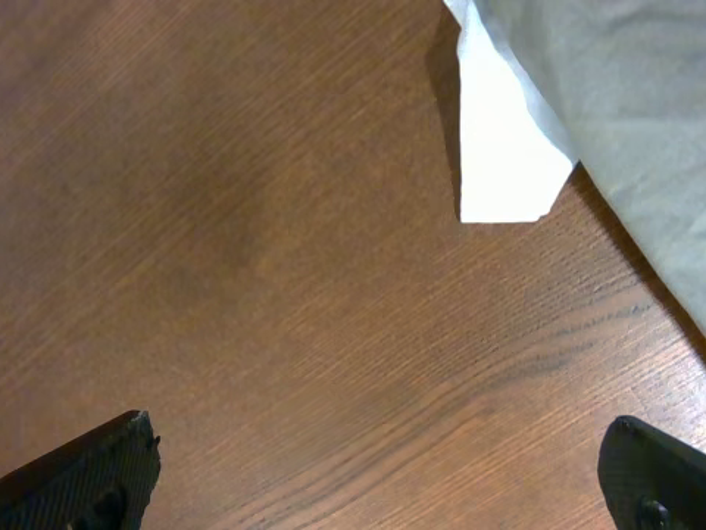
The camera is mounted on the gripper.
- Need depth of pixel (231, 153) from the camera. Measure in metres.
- 0.272 m
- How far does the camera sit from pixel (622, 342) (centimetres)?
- 23.5 cm
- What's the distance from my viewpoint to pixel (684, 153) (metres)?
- 0.203 m
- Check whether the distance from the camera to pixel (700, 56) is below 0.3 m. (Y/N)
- Y
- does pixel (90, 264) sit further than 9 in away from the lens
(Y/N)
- Y
